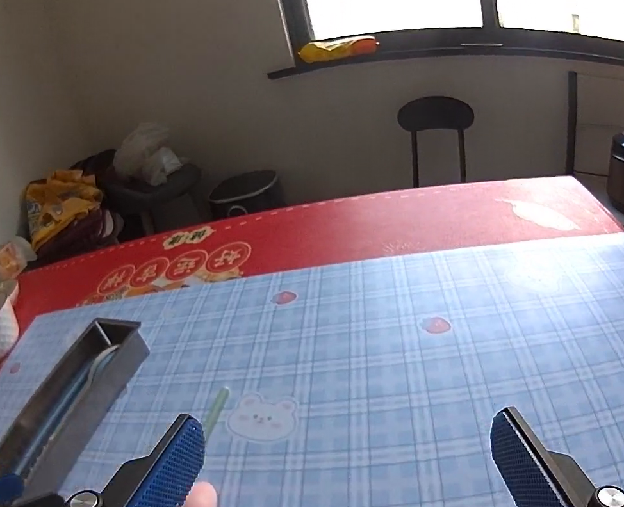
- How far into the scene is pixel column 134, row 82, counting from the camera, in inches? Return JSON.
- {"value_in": 49.2}
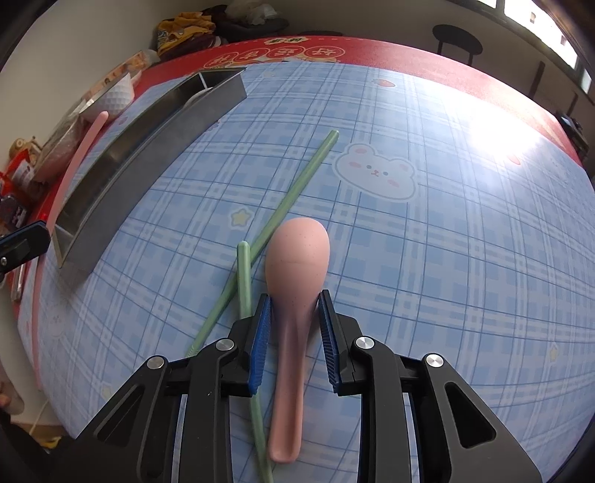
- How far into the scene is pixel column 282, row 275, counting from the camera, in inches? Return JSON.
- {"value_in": 4.6}
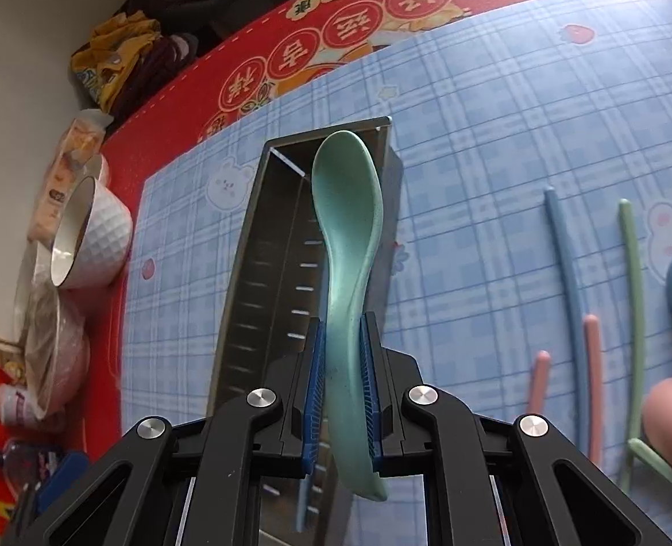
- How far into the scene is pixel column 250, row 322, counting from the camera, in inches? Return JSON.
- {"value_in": 8.8}
